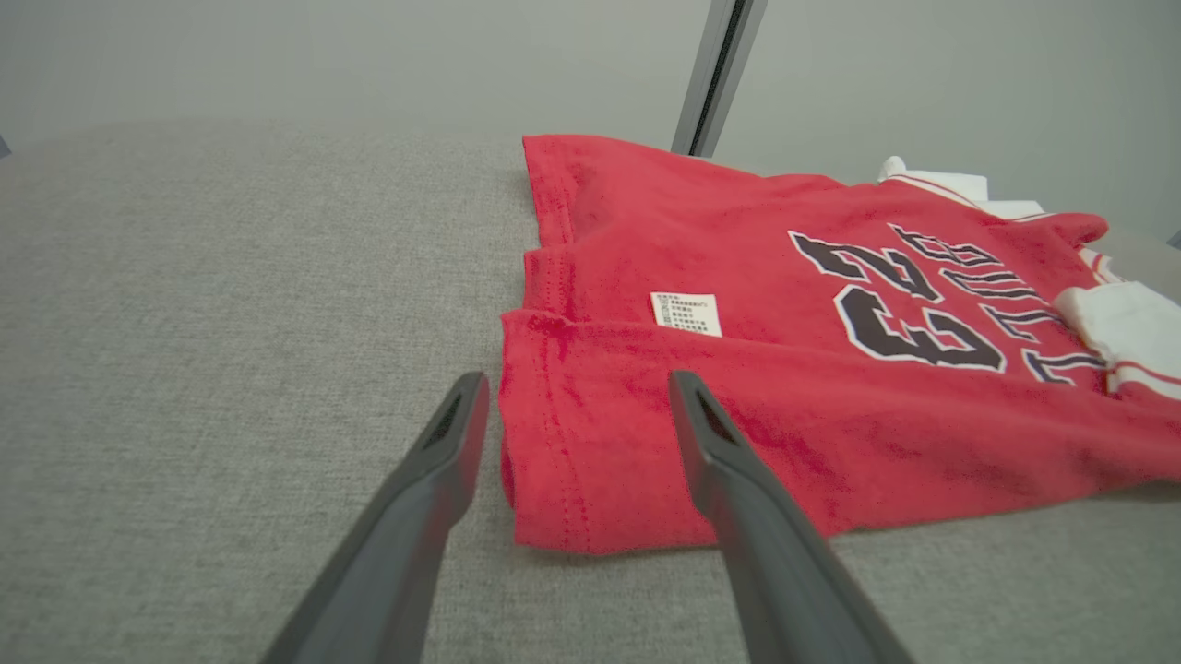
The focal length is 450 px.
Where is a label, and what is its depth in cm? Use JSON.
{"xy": [686, 312], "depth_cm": 17.5}
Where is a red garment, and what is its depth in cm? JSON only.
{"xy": [891, 365], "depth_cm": 17.4}
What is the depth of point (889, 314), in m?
0.204
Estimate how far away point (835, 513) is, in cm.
13.8
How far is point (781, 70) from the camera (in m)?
0.606
